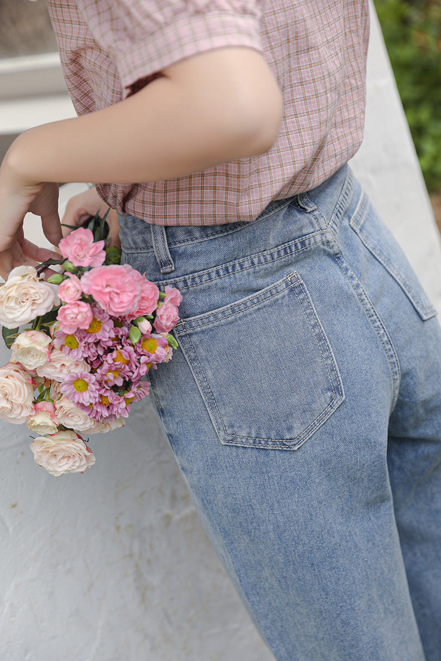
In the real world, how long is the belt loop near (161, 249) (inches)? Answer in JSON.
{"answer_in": 1.9}

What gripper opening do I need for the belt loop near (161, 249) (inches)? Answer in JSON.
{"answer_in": 0.5}

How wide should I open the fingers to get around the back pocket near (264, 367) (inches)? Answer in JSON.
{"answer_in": 5.9}

